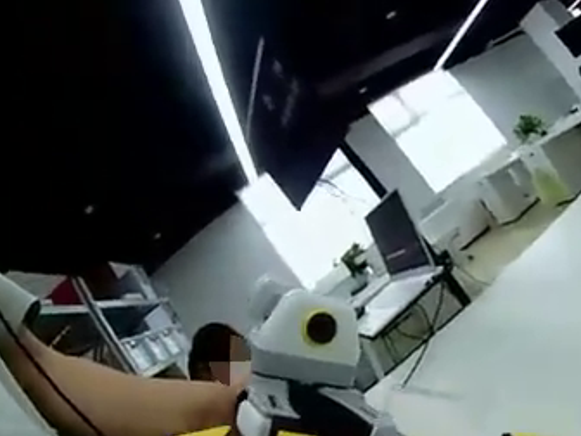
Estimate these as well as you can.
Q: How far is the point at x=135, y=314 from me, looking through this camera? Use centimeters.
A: The depth is 258.4cm.
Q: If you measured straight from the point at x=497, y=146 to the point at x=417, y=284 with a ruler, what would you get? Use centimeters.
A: Just about 419.3cm.
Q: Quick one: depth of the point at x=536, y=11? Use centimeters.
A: The camera is 360.2cm from the point at x=536, y=11.
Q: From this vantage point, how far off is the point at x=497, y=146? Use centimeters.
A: Its depth is about 418.5cm.
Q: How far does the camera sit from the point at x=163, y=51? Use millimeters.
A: Roughly 2202mm from the viewpoint.
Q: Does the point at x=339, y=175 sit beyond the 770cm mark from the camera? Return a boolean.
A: False
